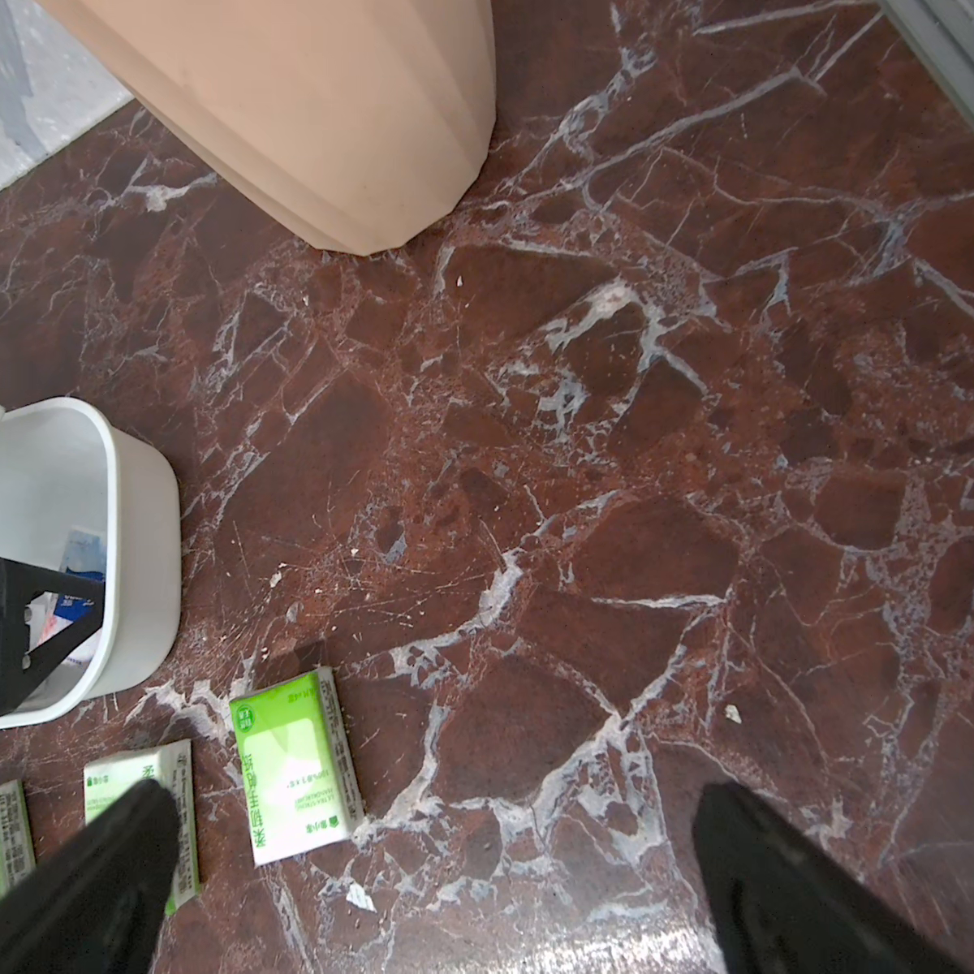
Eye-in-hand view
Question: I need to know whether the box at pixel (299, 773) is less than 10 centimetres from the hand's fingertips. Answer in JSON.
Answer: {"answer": false}

